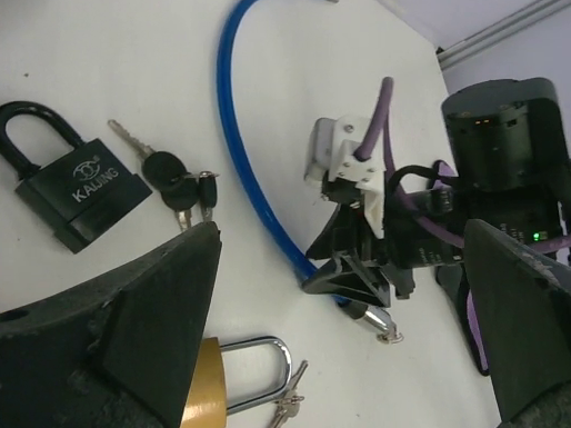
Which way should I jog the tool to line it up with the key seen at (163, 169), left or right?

Left

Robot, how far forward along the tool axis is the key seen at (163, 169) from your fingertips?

116 mm

